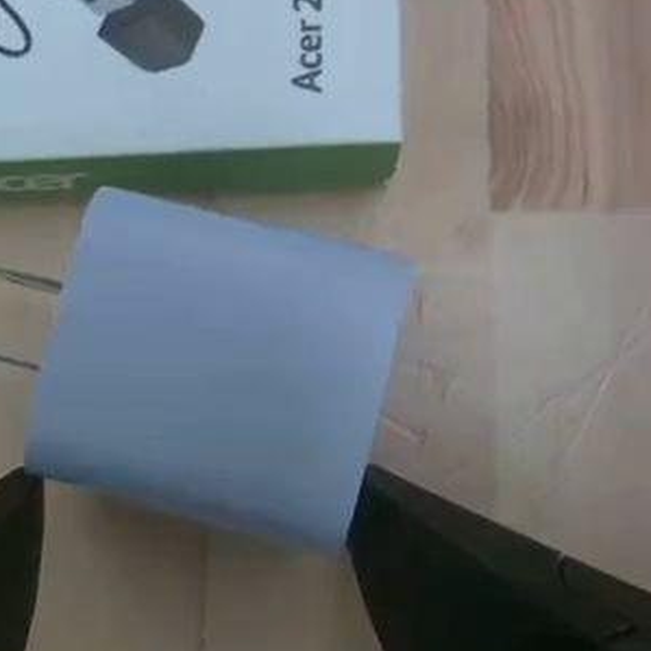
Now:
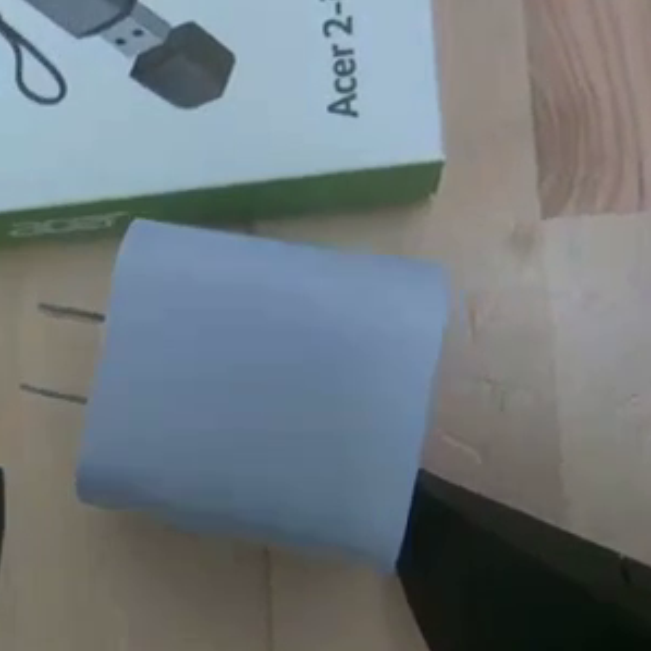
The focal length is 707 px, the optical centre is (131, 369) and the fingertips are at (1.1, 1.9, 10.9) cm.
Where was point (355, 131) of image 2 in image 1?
[318, 106]
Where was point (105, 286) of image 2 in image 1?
[64, 253]
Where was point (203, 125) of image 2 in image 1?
[166, 89]
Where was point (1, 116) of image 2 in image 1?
out of view
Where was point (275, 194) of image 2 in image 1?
[235, 165]
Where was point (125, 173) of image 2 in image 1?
[83, 132]
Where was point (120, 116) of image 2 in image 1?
[83, 74]
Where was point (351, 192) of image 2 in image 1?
[309, 168]
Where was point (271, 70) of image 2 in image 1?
[238, 40]
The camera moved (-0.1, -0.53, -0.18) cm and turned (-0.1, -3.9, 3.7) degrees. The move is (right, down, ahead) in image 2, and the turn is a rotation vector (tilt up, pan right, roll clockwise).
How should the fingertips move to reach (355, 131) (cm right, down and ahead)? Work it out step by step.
Same point in image 1: (318, 106)
Lens distortion: small
Corrected for the turn = (318, 106) rotated by (0.1, 3.9, -3.7) degrees = (353, 86)
Parallax in y = 86 - 131 = -45 px
Pixels from centre = 86 - 369 = -283 px
Depth = (focal length * move down - pixels from centre * move ahead) / parallax = (707 * (-0.53) - (-283) * (-0.18)) / (-45) = (-374.71 - 50.94) / (-45) = -425.65 / (-45) = 9.5 cm
Right of the camera = (x - centre x) * depth / focal length = (355 - 131) * 9.5 / 707 = 3.0 cm
Down from the camera = (y - centre y) * depth / focal length = (131 - 369) * 9.5 / 707 = -3.2 cm
From the fingertips = (right, down, depth) - fingertips = (3.0, -3.2, 9.5) - (1.1, 1.9, 10.9) = (1.9, -5.1, -1.4) cm
Is that point where the fingertips would close? no
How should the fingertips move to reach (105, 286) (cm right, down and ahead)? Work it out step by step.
Same point in image 1: (64, 253)
Lens distortion: small
Corrected for the turn = (64, 253) rotated by (0.1, 3.9, -3.7) degrees = (105, 255)
Parallax in y = 255 - 286 = -31 px
Pixels from centre = 255 - 369 = -114 px
Depth = (focal length * move down - pixels from centre * move ahead) / parallax = (707 * (-0.53) - (-114) * (-0.18)) / (-31) = (-374.71 - 20.52) / (-31) = -395.23 / (-31) = 12.7 cm
Right of the camera = (x - centre x) * depth / focal length = (105 - 131) * 12.7 / 707 = -0.5 cm
Down from the camera = (y - centre y) * depth / focal length = (286 - 369) * 12.7 / 707 = -1.5 cm
From the fingertips = (right, down, depth) - fingertips = (-0.5, -1.5, 12.7) - (1.1, 1.9, 10.9) = (-1.6, -3.4, 1.8) cm
Is that point where the fingertips would close? no
